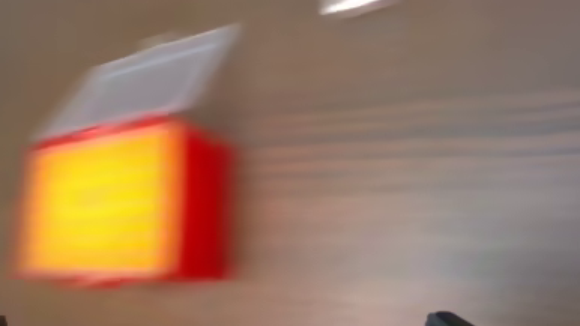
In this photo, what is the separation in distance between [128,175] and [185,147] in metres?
0.037

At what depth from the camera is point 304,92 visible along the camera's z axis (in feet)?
0.957

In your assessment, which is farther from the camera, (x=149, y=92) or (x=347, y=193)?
(x=149, y=92)

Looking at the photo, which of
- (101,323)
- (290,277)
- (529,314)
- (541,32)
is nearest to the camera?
(529,314)

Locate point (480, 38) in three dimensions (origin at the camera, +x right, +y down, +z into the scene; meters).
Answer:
(0.091, -0.061, 0.256)

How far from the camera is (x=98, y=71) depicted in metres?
0.377

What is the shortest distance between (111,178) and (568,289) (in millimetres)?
224

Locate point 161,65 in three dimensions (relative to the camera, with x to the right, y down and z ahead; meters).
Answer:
(-0.092, -0.070, 0.346)

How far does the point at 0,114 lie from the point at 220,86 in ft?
0.817

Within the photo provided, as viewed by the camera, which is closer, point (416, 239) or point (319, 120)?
point (416, 239)

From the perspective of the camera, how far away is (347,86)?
0.281 m

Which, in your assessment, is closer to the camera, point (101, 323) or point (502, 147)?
point (502, 147)

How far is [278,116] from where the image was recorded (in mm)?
296

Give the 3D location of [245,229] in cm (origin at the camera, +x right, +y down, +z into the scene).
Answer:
(-2.7, 3.9, 28.8)

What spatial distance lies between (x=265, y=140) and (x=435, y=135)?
0.095 m

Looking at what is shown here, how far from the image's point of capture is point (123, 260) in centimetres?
25.0

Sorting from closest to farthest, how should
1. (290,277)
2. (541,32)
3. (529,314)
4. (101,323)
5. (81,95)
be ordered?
(529,314), (541,32), (290,277), (101,323), (81,95)

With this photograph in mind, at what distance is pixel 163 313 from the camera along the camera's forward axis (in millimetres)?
300

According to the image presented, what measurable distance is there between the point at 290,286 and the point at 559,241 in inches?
4.91

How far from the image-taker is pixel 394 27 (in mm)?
277

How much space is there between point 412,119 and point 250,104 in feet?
0.322

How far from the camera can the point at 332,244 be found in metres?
0.264

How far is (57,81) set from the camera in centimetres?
39.8
